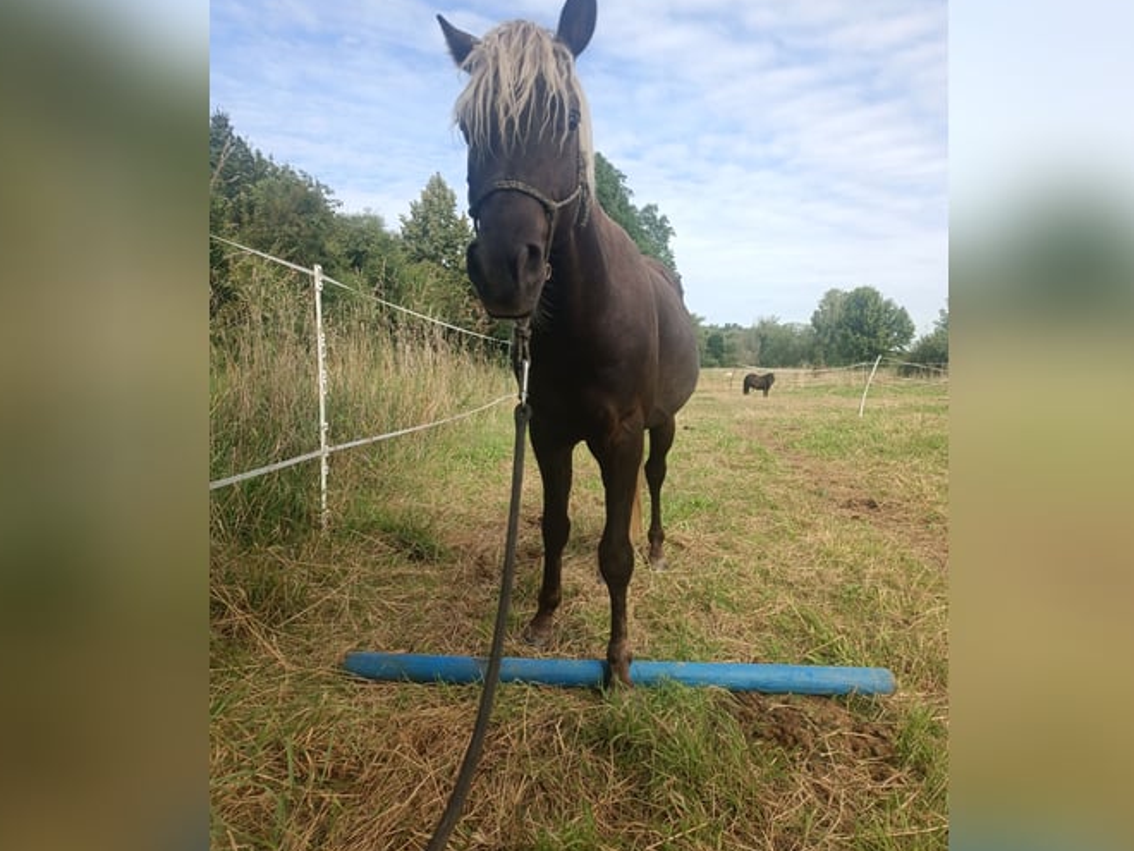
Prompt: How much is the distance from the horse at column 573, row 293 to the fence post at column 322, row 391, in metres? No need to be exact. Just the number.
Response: 1.8

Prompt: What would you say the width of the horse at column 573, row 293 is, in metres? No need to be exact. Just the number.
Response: 0.6

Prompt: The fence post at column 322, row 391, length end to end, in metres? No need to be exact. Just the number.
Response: 1.3

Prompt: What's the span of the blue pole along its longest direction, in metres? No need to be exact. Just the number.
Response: 1.8

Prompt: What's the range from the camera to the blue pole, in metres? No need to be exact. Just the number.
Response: 2.2

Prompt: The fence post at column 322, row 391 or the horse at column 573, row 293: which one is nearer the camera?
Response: horse

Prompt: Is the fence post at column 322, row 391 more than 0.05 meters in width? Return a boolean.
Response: false

